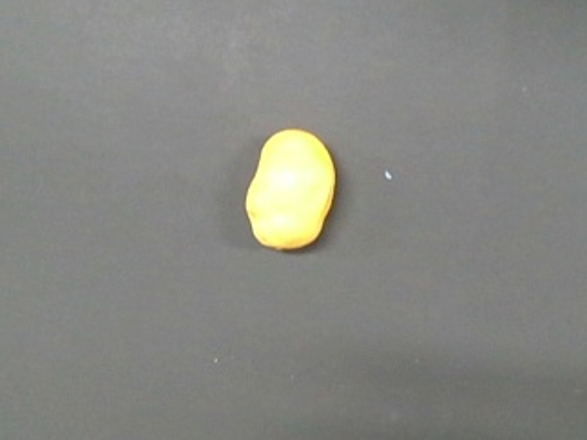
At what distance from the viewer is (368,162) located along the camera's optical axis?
579 millimetres

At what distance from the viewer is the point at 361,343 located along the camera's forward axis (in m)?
0.592

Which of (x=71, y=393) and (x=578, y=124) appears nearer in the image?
(x=578, y=124)

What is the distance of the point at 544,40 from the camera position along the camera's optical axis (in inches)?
22.02

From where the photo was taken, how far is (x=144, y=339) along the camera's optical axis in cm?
60.7

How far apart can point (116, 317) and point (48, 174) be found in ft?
0.440

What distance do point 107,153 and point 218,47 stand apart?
0.416 ft

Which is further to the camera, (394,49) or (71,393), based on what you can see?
(71,393)

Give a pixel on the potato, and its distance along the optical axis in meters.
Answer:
[290, 191], 0.535 meters

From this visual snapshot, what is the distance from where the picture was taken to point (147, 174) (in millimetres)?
595

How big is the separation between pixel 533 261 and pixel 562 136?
0.104 metres

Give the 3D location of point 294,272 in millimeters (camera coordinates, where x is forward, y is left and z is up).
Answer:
(592, -1, -45)

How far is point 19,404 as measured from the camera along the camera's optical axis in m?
0.621

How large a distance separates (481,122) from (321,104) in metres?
0.130

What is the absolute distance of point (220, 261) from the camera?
59.6 centimetres

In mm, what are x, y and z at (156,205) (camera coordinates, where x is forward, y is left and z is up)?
(597, 114, 11)

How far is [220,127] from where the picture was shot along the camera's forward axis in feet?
1.926
